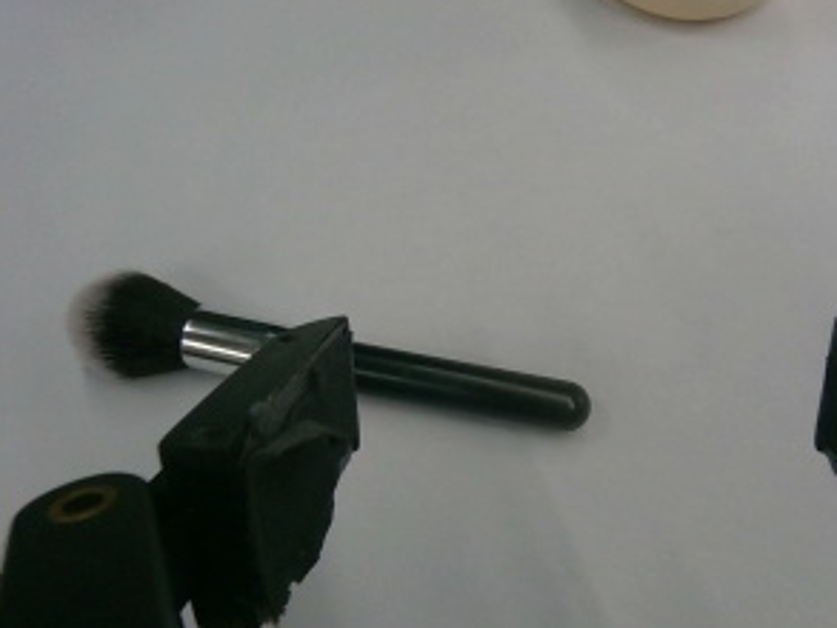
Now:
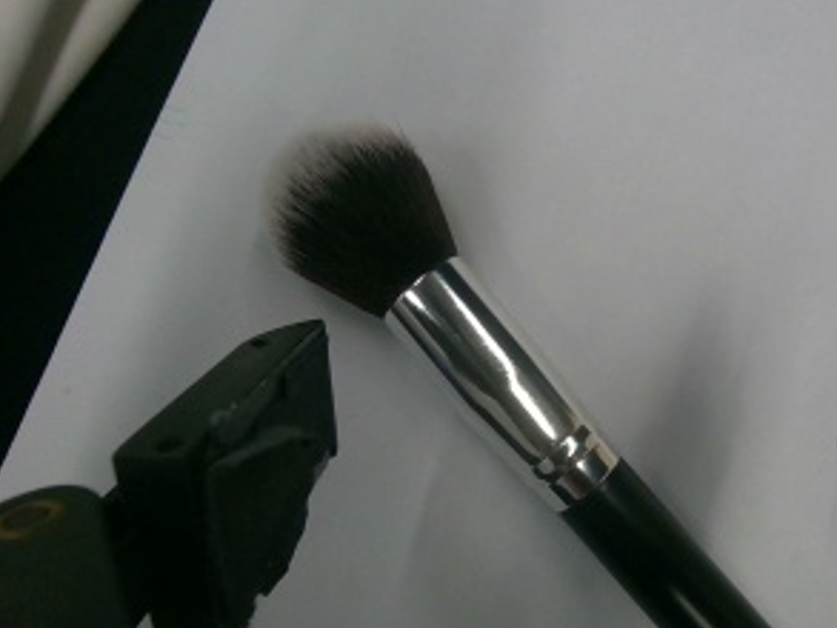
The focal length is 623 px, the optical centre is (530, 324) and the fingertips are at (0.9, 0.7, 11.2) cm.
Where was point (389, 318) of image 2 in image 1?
[189, 360]
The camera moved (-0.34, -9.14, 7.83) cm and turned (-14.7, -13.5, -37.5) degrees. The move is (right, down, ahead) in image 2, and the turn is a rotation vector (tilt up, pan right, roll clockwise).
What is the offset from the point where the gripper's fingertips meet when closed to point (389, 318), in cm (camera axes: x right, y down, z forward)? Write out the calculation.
Match in image 1: (189, 360)
Lens distortion: small
With the camera's turn undone = (189, 360) rotated by (14.7, 13.5, 37.5) degrees = (434, 48)
Parallax in y = 48 - 318 = -270 px
Pixels from centre = 48 - 324 = -276 px
Depth = (focal length · move down - pixels from centre · move ahead) / parallax = (623 · (-9.14) - (-276) · 7.83) / (-270) = (-5694.22 - (-2161.08)) / (-270) = -3533.14 / (-270) = 13.1 cm
Right of the camera = (x - centre x) · depth / focal length = (389 - 530) · 13.1 / 623 = -3.0 cm
Down from the camera = (y - centre y) · depth / focal length = (318 - 324) · 13.1 / 623 = -0.1 cm
Offset = (right, down, depth) - fingertips = (-3.0, -0.1, 13.1) - (0.9, 0.7, 11.2) = (-3.9, -0.8, 1.9) cm
Is that point where the fingertips would close? no
